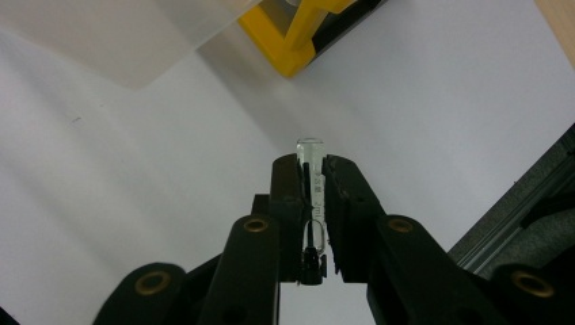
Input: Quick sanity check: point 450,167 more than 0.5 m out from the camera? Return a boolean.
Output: false
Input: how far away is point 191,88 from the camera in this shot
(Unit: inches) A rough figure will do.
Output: 9 in
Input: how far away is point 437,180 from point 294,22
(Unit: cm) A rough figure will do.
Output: 19 cm
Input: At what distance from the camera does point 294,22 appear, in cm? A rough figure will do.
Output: 16 cm
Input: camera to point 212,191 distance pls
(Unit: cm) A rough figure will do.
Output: 23 cm
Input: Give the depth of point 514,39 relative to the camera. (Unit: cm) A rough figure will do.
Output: 27 cm
